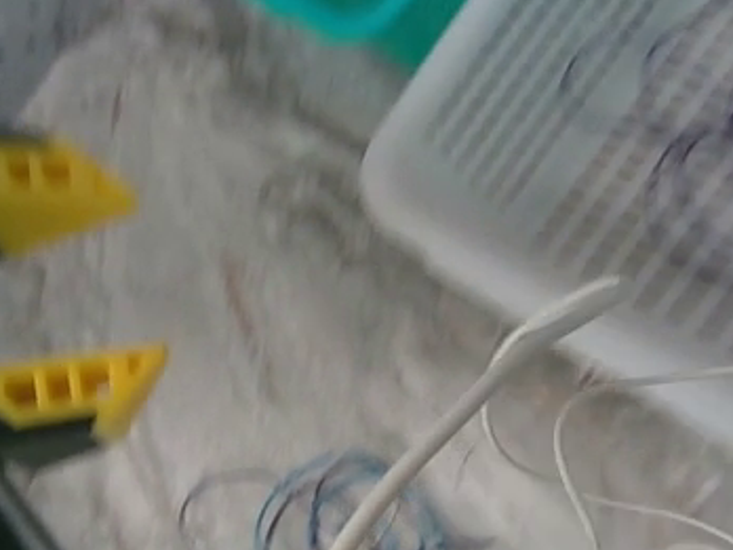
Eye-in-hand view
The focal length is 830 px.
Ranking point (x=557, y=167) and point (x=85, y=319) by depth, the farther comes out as point (x=85, y=319).
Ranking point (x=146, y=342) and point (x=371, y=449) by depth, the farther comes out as point (x=146, y=342).
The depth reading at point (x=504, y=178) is 17 inches.
